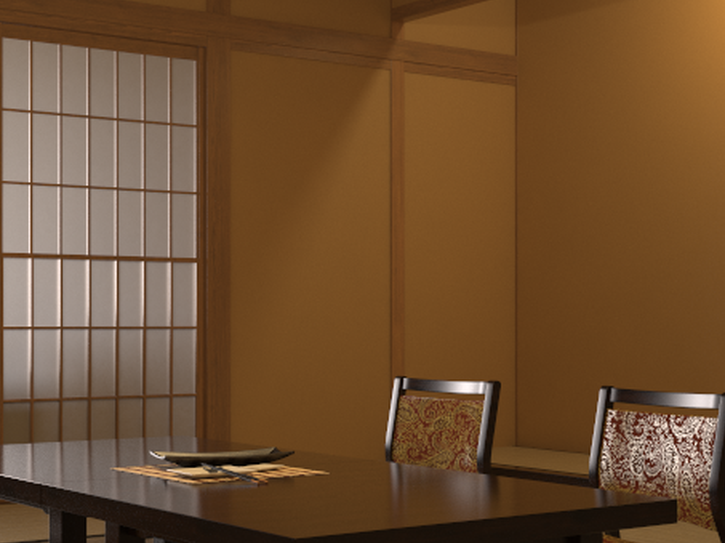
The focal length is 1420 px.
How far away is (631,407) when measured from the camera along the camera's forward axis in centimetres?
677

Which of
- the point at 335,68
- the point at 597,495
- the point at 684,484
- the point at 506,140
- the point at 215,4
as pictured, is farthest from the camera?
the point at 506,140

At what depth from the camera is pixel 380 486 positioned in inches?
127

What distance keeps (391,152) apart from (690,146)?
4.48 feet

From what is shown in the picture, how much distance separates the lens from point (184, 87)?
9895 mm

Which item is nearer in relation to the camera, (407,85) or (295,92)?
(295,92)

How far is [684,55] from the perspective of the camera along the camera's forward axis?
6.59 m

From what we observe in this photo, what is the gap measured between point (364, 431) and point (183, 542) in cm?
380

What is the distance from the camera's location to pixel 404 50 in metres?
6.93

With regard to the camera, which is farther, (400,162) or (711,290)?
(400,162)

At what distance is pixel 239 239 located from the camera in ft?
20.7

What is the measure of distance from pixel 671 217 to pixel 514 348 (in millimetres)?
1160

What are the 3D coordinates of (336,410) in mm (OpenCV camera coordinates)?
(-121, 651, 6635)

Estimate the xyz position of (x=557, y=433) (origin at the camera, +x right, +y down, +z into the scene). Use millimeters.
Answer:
(960, 802, 7125)

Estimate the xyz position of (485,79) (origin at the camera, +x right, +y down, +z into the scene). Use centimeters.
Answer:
(61, -96, 728)

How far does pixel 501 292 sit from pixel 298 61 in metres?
1.65

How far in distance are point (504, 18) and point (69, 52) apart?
3.42 m

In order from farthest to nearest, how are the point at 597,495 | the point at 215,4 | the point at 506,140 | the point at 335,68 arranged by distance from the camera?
the point at 506,140, the point at 335,68, the point at 215,4, the point at 597,495

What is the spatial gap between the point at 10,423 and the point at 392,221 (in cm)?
290

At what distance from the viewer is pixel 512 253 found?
737 centimetres

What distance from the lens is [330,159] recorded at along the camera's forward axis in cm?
665

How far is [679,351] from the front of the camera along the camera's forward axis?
656 centimetres

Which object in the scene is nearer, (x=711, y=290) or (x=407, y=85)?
(x=711, y=290)
